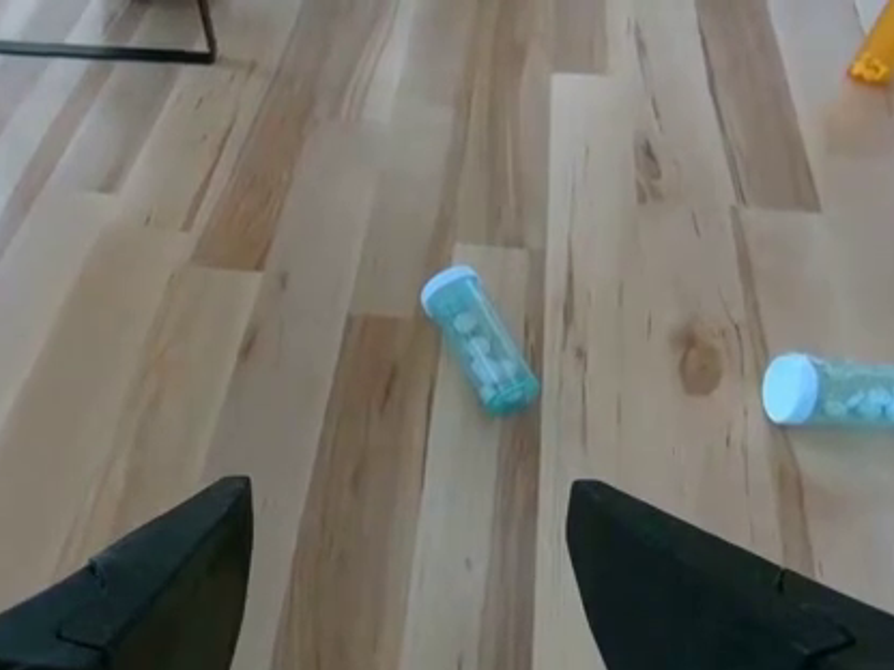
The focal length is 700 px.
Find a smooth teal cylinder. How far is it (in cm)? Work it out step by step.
Position in the image: (458, 308)
Opposite edges: (441, 274), (518, 408)
Size in the image = sqrt((518 - 441)**2 + (408 - 274)**2) = 155 px
Actual size ~ 6.5 cm
Distance = focal length * actual size / size in the image = 700 * 6.5 / 155 = 29.4 cm
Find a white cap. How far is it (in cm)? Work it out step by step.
Position in the image: (794, 376)
Opposite edges: (790, 353), (790, 424)
Size in the image = 424 - 353 = 71 px
Actual size ~ 2.7 cm
Distance = focal length * actual size / size in the image = 700 * 2.7 / 71 = 26.6 cm
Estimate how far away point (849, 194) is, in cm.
34.5
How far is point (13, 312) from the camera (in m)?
0.324
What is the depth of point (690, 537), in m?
0.085
